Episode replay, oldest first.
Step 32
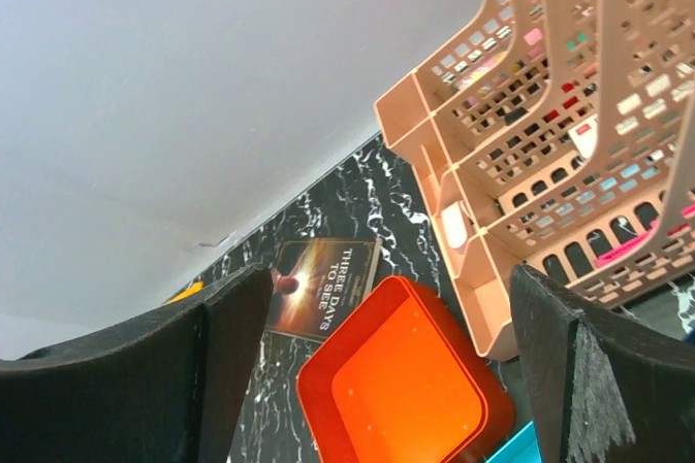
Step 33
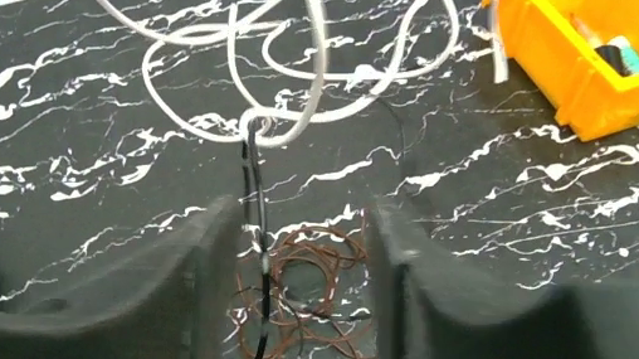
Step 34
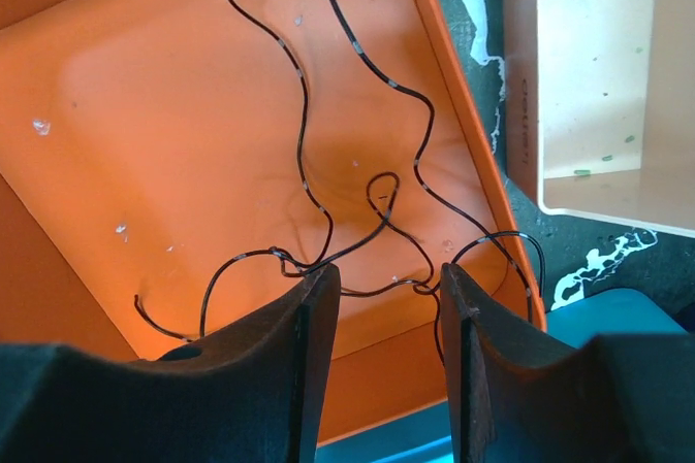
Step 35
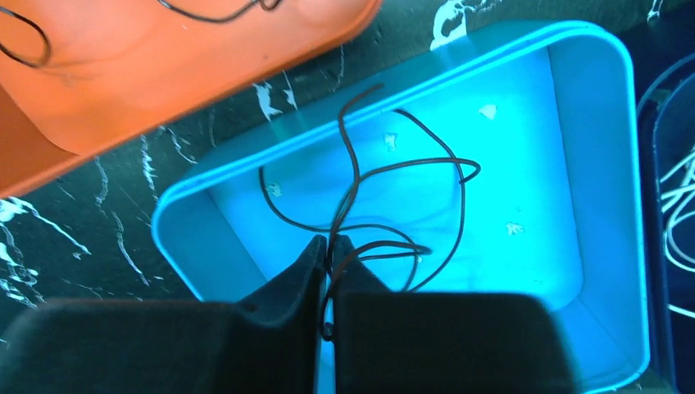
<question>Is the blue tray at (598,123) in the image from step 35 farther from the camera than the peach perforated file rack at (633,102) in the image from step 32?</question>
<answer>no</answer>
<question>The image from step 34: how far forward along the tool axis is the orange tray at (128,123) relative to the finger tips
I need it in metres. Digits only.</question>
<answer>0.064</answer>
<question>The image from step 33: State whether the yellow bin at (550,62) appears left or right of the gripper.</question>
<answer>right</answer>
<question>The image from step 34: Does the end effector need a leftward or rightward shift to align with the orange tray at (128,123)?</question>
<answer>left</answer>
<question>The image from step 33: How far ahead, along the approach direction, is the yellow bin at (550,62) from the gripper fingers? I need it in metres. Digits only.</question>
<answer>0.269</answer>
